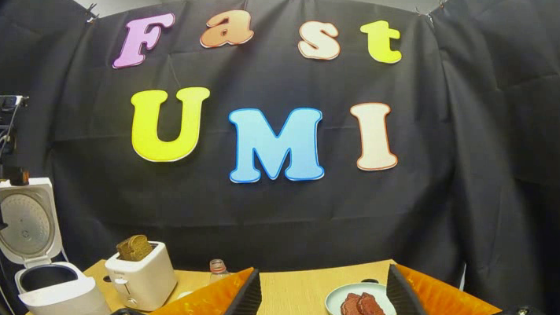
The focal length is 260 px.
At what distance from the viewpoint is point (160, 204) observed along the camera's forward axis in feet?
3.034

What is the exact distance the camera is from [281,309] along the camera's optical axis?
55.2 cm

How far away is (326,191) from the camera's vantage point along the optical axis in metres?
0.904

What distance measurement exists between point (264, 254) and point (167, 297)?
42.2cm

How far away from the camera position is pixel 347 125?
934 mm

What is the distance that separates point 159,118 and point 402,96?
1.004 metres

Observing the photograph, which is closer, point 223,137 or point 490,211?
point 490,211

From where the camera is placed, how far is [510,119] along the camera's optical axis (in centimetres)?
58.6

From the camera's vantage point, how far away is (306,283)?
0.681m

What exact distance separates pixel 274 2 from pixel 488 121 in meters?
1.122

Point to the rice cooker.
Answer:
[56,294]

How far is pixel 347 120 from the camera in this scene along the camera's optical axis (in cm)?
93.7

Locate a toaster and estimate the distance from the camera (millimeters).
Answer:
(141,276), 498 millimeters

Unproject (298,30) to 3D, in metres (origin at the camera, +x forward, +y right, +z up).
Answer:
(0.999, 0.060, 0.645)

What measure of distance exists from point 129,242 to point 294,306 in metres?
0.486

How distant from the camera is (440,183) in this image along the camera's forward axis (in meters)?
0.836

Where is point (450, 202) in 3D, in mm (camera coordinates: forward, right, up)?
(806, 652, -198)

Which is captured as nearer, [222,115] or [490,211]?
[490,211]

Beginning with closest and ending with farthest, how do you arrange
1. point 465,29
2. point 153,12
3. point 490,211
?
1. point 490,211
2. point 465,29
3. point 153,12
